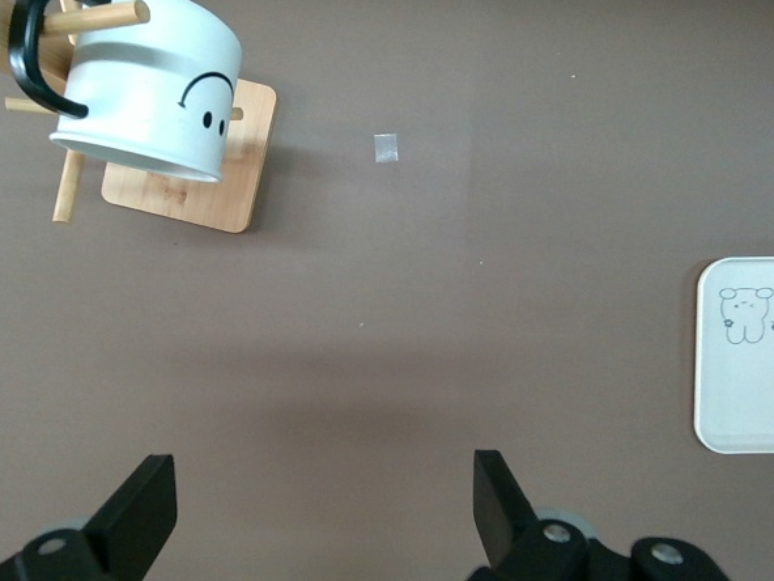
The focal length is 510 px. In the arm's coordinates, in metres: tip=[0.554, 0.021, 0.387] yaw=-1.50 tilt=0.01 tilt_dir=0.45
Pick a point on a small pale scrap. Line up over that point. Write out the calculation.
Small pale scrap: pixel (386, 141)
Where the gripper would land: (352, 303)
Offset right in the picture ≈ 0.039 m
Offset up in the picture ≈ 0.173 m
Picture right, in the arm's axes = (cos(yaw), sin(yaw)) = (cos(-1.50), sin(-1.50)) = (0.071, -0.997)
Picture up, in the arm's axes = (-sin(yaw), cos(yaw)) = (0.997, 0.071)
Move = offset right * picture right + offset up * picture up = 0.039 * (0.071, -0.997) + 0.173 * (0.997, 0.071) = (0.175, -0.027) m
Goal = tip + move = (0.554, 0.021) + (0.175, -0.027) = (0.729, -0.006) m
Length of the move = sqrt(0.175^2 + (-0.027)^2) = 0.177 m
Already lined up (within 0.02 m)? 0.177 >= 0.02, so no
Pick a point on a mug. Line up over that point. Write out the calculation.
Mug: pixel (148, 102)
Where the gripper would land: (352, 303)
Offset right in the picture ≈ -0.090 m
Offset up in the picture ≈ 0.140 m
Picture right, in the arm's axes = (cos(yaw), sin(yaw)) = (cos(-1.50), sin(-1.50)) = (0.071, -0.997)
Picture up, in the arm's axes = (-sin(yaw), cos(yaw)) = (0.997, 0.071)
Move = offset right * picture right + offset up * picture up = -0.090 * (0.071, -0.997) + 0.140 * (0.997, 0.071) = (0.133, 0.100) m
Goal = tip + move = (0.554, 0.021) + (0.133, 0.100) = (0.687, 0.121) m
Length of the move = sqrt(0.133^2 + 0.100^2) = 0.166 m
Already lined up (within 0.02 m)? 0.166 >= 0.02, so no
